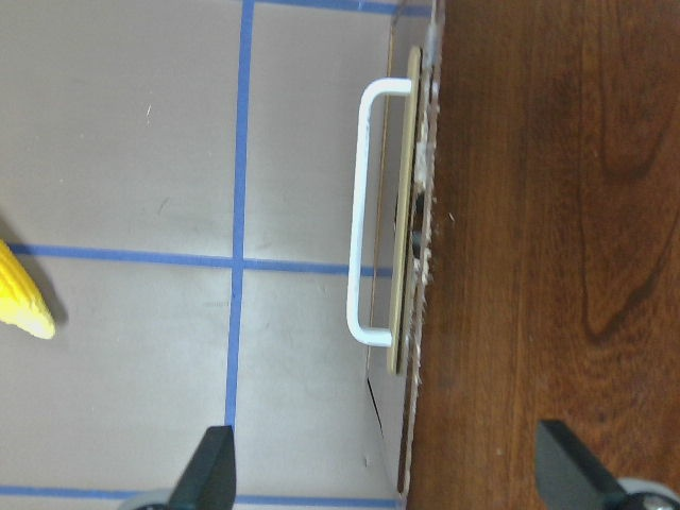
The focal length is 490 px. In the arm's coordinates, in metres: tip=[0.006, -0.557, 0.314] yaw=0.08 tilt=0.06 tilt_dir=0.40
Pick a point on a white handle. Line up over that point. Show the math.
White handle: at (376, 337)
Going straight down, the gripper lands at: (349, 323)
Offset right in the picture ≈ 0.017 m
Offset up in the picture ≈ -0.009 m
Picture right, in the arm's axes = (cos(yaw), sin(yaw)) = (cos(0.08), sin(0.08)) = (0.997, 0.080)
Picture up, in the arm's axes = (-sin(yaw), cos(yaw)) = (-0.080, 0.997)
Move = offset right · picture right + offset up · picture up = 0.017 · (0.997, 0.080) + (-0.009) · (-0.080, 0.997) = (0.018, -0.008) m
Goal = tip + move = (0.006, -0.557) + (0.018, -0.008) = (0.024, -0.565) m
Length of the move = √(0.018² + (-0.008)²) = 0.01970 m
Lined up already (within 0.02 m)? 0.01970 < 0.02, so yes
